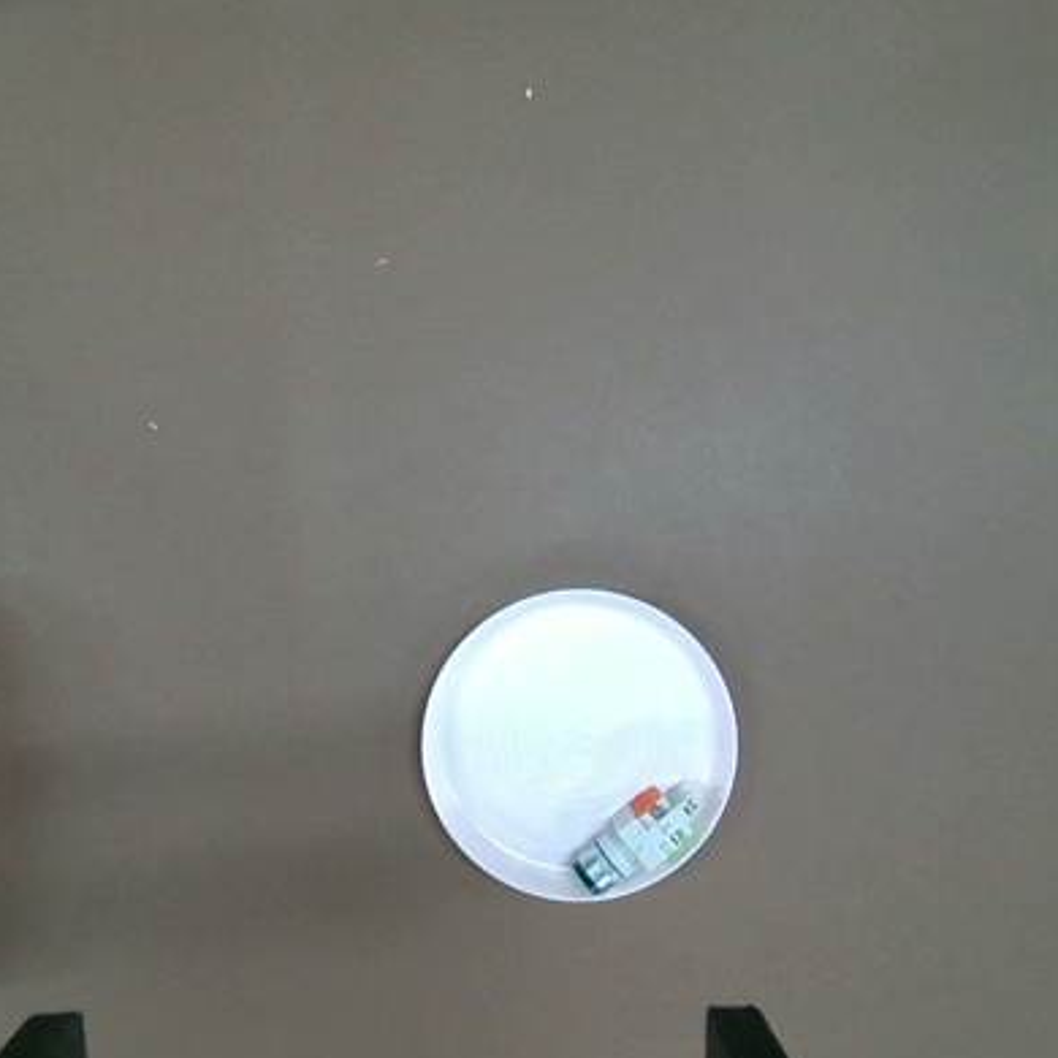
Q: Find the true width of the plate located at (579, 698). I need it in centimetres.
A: 18.4
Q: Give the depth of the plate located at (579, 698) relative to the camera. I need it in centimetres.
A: 62.3
